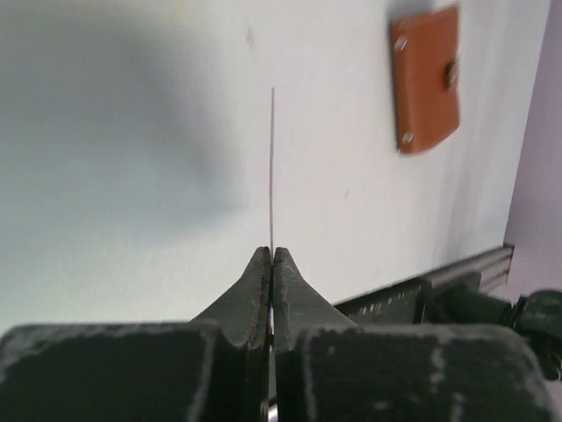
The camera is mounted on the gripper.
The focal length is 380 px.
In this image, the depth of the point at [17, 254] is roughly five inches.
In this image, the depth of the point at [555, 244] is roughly twenty-six inches.
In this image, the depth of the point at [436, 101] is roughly twelve inches.
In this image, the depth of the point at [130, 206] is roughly seven inches.
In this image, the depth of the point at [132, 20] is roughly six inches.
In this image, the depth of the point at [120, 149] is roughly six inches.
